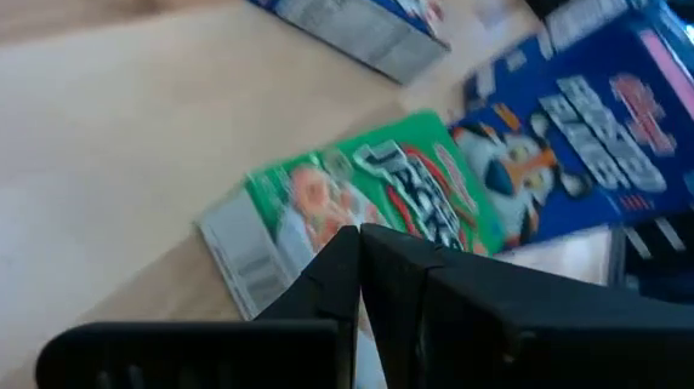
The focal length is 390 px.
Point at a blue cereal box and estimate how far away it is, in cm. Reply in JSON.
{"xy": [580, 142], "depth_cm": 16.7}
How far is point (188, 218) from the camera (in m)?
0.14
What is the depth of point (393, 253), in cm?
7.7
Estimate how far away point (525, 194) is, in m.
0.19
